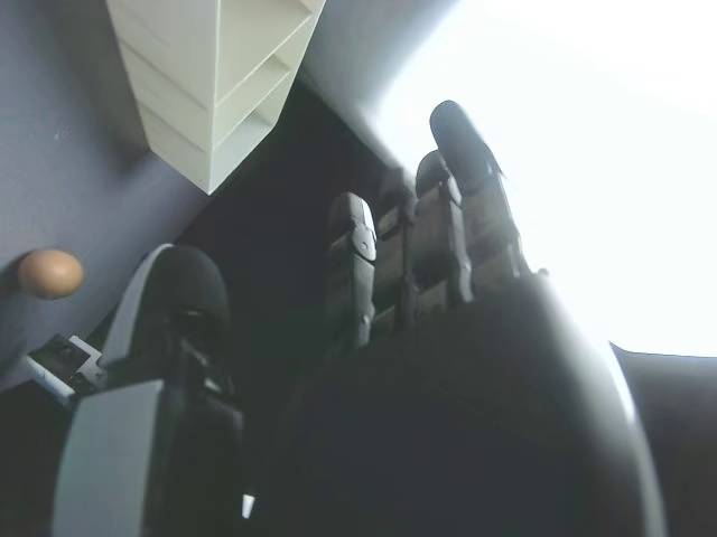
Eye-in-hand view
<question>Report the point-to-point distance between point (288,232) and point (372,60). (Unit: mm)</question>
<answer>408 mm</answer>
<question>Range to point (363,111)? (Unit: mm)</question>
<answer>690 mm</answer>
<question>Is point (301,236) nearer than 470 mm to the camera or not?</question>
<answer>nope</answer>
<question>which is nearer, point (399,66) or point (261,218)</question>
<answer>point (399,66)</answer>
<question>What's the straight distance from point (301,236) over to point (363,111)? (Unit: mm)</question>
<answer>311 mm</answer>
